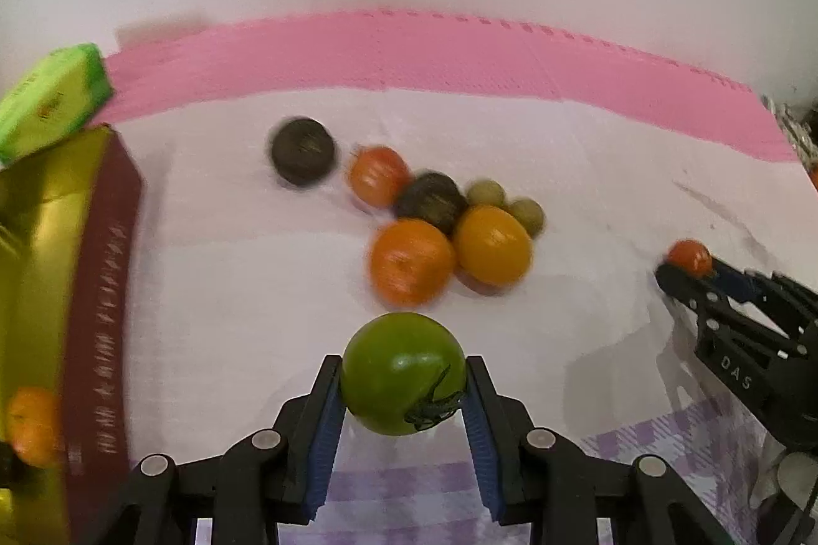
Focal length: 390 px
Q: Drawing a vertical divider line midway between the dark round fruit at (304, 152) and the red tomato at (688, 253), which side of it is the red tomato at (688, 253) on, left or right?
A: right
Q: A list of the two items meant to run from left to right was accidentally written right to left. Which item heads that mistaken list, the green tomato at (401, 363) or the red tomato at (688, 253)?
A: the red tomato
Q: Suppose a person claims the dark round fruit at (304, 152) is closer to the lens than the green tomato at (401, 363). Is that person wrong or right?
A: wrong
